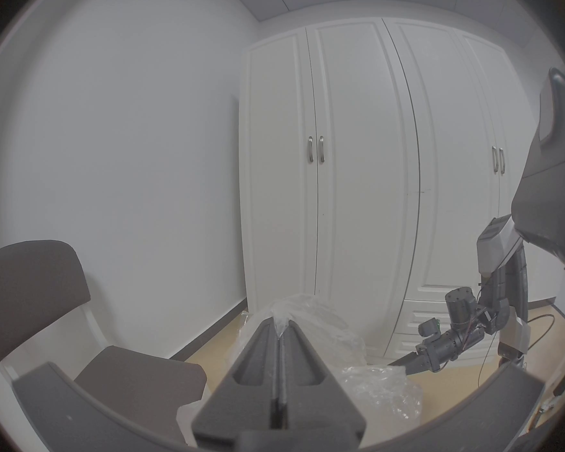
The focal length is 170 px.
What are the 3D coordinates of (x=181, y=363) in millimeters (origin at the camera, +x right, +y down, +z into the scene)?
(-267, 364, 311)

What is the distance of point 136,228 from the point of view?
0.529 meters

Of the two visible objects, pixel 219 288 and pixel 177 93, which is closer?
pixel 177 93

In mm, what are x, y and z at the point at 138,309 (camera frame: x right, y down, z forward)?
(-607, 347, 507)

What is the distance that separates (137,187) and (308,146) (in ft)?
2.368

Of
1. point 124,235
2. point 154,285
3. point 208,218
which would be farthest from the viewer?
point 208,218

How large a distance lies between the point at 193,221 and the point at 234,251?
40.6cm

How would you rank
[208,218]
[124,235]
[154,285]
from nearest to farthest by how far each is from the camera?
[124,235] → [154,285] → [208,218]

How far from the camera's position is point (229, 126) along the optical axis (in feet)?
3.233

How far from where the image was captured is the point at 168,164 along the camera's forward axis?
64.3 cm

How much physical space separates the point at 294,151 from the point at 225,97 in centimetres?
71.0

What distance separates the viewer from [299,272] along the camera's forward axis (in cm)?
75.8

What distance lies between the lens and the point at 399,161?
532 mm

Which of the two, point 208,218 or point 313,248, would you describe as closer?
point 313,248

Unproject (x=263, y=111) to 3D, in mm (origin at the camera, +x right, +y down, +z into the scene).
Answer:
(-88, -562, 721)

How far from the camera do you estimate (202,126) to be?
78.5cm

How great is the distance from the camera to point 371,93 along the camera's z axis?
20.59 inches

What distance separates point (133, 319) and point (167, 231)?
421 mm

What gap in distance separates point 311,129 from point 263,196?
0.368 metres

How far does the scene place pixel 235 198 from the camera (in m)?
1.114

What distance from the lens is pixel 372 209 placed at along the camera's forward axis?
60.0cm

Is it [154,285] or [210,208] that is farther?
[210,208]

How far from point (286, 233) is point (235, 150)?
0.716 meters
